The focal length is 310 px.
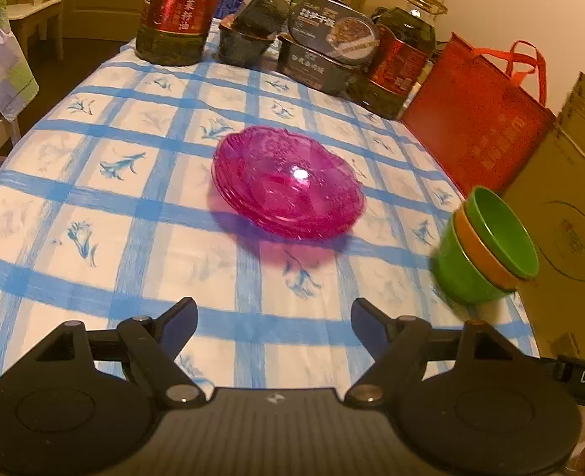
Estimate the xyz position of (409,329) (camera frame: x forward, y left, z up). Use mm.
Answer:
(95, -38, -30)

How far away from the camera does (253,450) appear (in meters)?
0.046

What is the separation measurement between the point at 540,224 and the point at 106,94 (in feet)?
2.593

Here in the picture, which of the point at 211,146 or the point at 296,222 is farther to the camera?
the point at 211,146

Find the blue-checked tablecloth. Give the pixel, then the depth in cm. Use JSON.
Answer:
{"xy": [115, 196], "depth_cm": 30.0}

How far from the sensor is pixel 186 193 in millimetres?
340

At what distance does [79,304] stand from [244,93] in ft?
1.518

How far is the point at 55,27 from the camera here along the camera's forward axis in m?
0.986

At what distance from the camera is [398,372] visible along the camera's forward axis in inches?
2.79

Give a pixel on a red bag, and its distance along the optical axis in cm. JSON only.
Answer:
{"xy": [477, 115], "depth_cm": 55.1}

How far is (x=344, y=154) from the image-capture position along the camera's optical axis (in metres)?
0.519

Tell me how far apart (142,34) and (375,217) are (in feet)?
1.850

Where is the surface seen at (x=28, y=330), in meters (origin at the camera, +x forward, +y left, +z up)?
(0.183, 0.216, -0.080)

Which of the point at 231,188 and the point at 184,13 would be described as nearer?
the point at 231,188

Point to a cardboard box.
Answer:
(570, 229)

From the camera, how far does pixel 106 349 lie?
81mm

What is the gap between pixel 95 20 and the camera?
131.3cm

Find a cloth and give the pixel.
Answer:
[9, 56]

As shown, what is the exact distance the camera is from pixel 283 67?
0.656m

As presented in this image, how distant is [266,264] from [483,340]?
254mm

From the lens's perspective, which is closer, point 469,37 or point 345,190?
point 345,190
